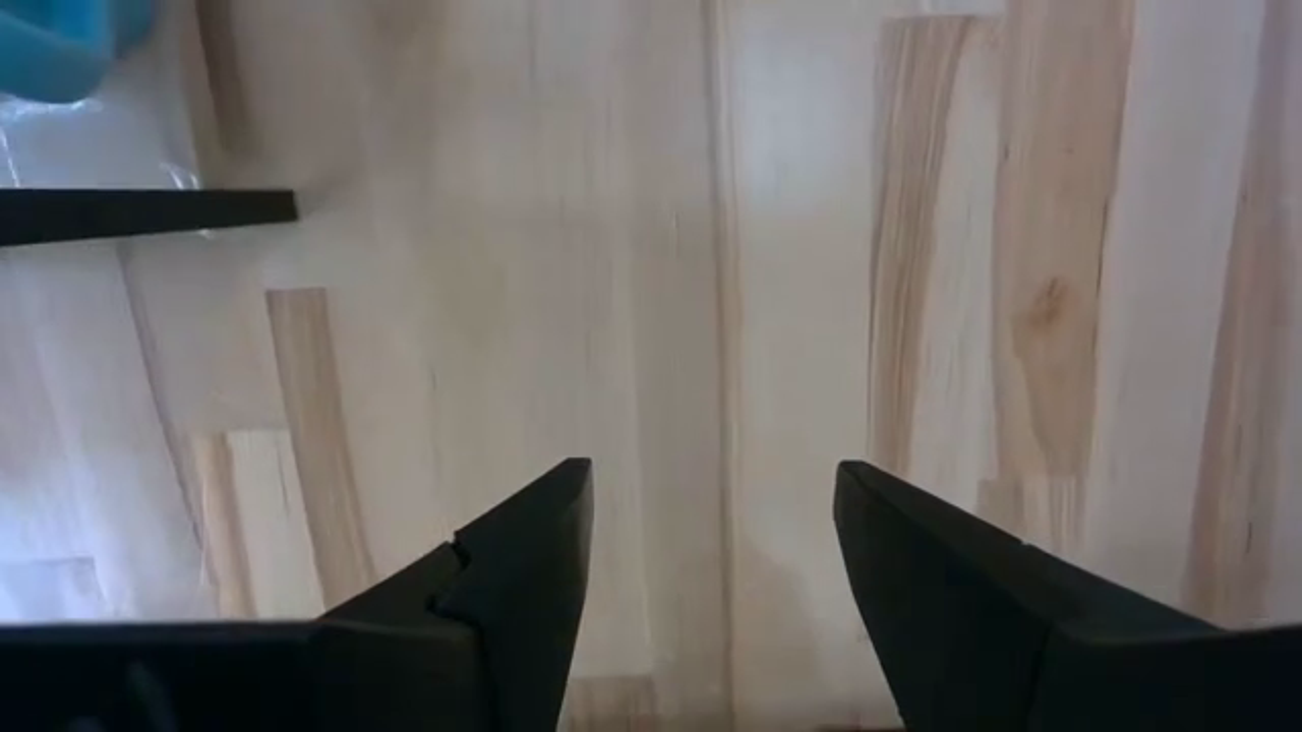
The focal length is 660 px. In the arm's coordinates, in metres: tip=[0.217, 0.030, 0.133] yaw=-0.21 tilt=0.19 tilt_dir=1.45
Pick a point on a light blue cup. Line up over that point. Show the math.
Light blue cup: at (43, 78)
Spot straight below the gripper: (692, 366)
Error right in the picture ≈ -0.118 m
Error up in the picture ≈ 0.070 m
Picture right, in the arm's axes = (cos(yaw), sin(yaw)) = (cos(-0.21), sin(-0.21)) = (0.978, -0.208)
Picture up, in the arm's axes = (-sin(yaw), cos(yaw)) = (0.208, 0.978)
Move = error right × picture right + error up × picture up = -0.118 × (0.978, -0.208) + 0.070 × (0.208, 0.978) = (-0.101, 0.093) m
Goal = tip + move = (0.217, 0.030) + (-0.101, 0.093) = (0.116, 0.123) m
Length of the move = √((-0.101)² + 0.093²) = 0.137 m
Already lined up (within 0.02 m)? 0.137 ≥ 0.02, so no
